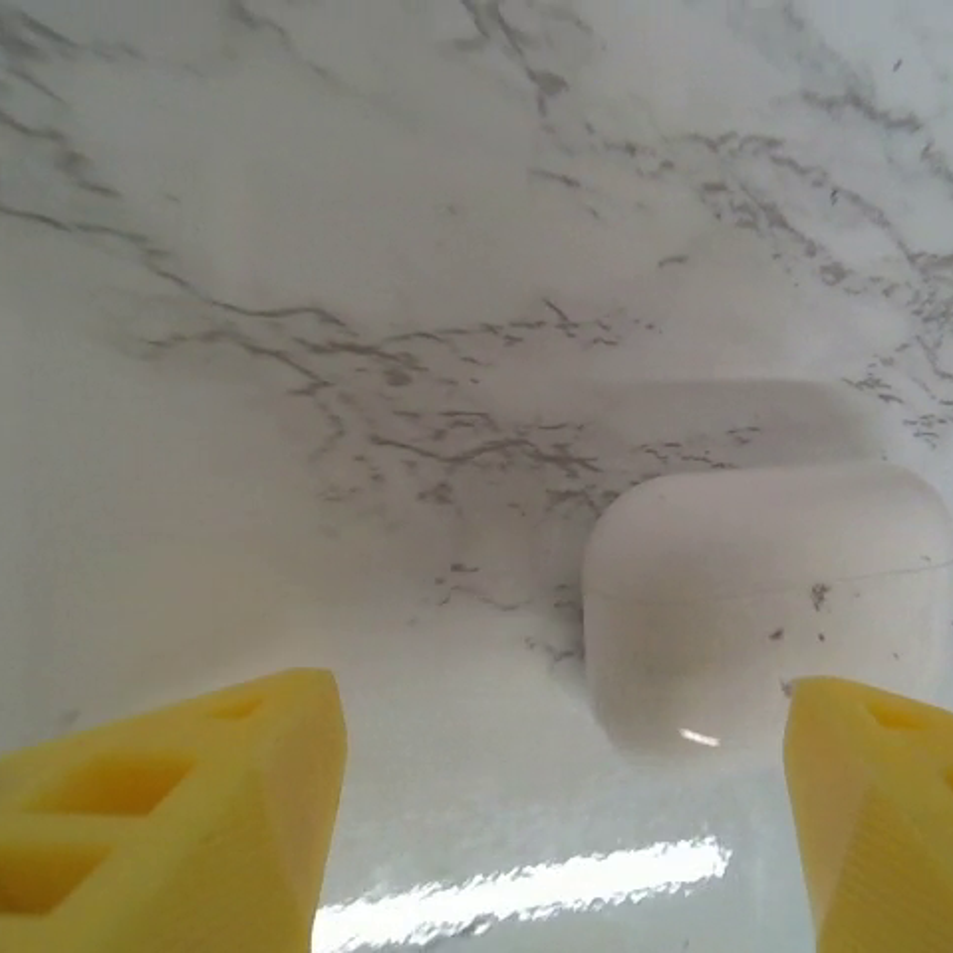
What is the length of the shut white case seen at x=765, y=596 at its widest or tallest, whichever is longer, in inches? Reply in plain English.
The real-world length of the shut white case seen at x=765, y=596 comes to approximately 2.2 inches.

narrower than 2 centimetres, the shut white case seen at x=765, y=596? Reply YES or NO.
NO.

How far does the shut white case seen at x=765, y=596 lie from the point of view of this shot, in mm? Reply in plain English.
From the viewpoint of this photo, the shut white case seen at x=765, y=596 is 105 millimetres away.

